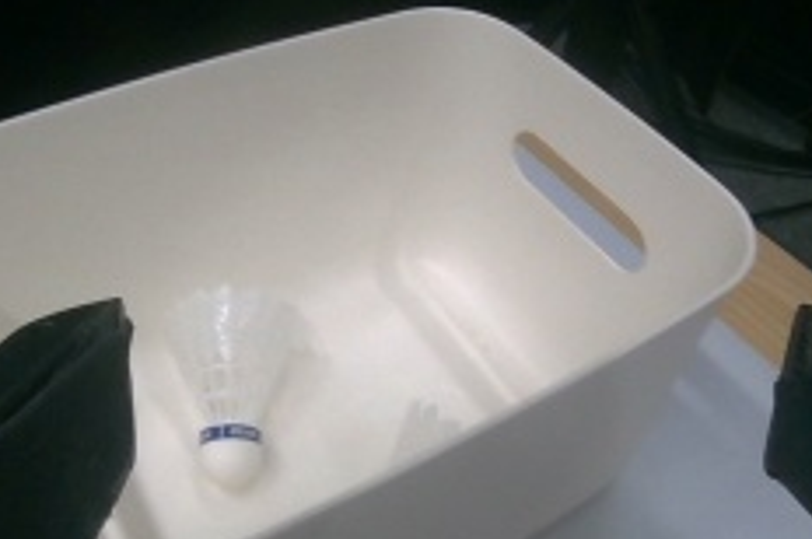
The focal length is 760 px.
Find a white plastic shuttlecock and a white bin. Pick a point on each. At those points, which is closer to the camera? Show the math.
White plastic shuttlecock: at (229, 323), depth ≈ 32.7 cm
White bin: at (383, 169), depth ≈ 37.5 cm
Compare the depths: 32.7 < 37.5
Closer to the camera: white plastic shuttlecock
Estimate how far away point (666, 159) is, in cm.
26.7
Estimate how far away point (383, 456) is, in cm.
34.5
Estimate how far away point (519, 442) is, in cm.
21.3
